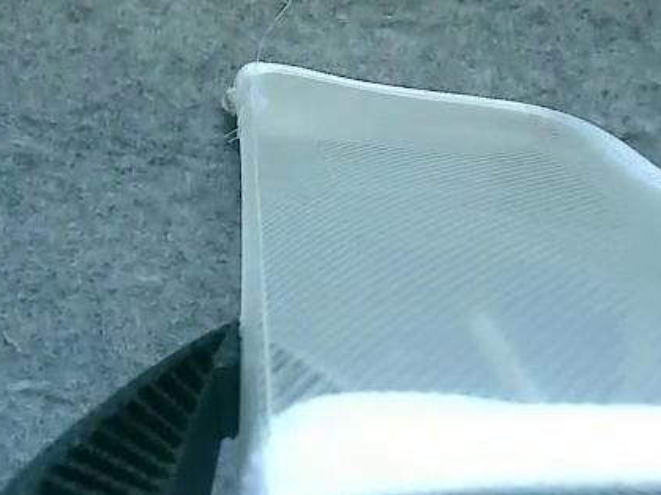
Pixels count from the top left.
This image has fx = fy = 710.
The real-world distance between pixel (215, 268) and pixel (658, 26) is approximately 8 in.
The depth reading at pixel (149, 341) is 10 in.
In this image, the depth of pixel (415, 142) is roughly 10 in.
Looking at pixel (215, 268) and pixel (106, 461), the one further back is pixel (215, 268).
